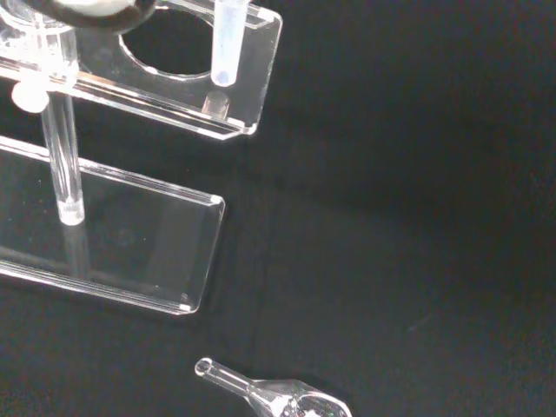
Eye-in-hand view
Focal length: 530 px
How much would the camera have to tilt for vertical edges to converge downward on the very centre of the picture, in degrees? 35
